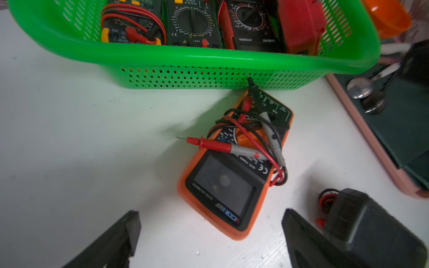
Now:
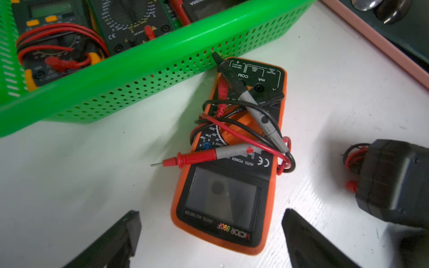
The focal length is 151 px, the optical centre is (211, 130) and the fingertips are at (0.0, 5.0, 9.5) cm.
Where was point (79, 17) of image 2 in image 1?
[155, 11]
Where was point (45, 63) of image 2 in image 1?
[124, 29]
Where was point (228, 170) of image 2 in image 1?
[235, 165]
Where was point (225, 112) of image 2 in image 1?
[244, 122]
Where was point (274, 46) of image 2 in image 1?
[287, 95]
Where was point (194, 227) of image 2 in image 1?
[196, 198]
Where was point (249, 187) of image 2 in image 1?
[247, 184]
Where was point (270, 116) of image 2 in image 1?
[278, 136]
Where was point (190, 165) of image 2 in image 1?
[206, 149]
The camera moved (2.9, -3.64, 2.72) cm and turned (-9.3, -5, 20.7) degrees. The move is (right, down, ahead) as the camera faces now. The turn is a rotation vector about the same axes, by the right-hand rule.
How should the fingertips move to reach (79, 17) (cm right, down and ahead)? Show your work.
Same point in image 1: (155, 11)
Lens distortion: small, but non-square pixels can throw off triangulation
Depth by eye ≈ 16.6 cm
Right of the camera ≈ -14.7 cm
Down from the camera ≈ -11.8 cm
From the fingertips = (right, down, depth) − fingertips = (-14.7, -11.8, 16.6) − (0.0, 5.0, 9.5) = (-14.7, -16.8, 7.1) cm
Is that point where the fingertips would close? no
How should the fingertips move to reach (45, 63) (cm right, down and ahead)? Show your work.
Same point in image 1: (124, 29)
Lens distortion: small, but non-square pixels can throw off triangulation
Depth by eye ≈ 14.0 cm
Right of the camera ≈ -15.5 cm
Down from the camera ≈ -5.9 cm
From the fingertips = (right, down, depth) − fingertips = (-15.5, -5.9, 14.0) − (0.0, 5.0, 9.5) = (-15.5, -10.9, 4.5) cm
Is that point where the fingertips would close? no
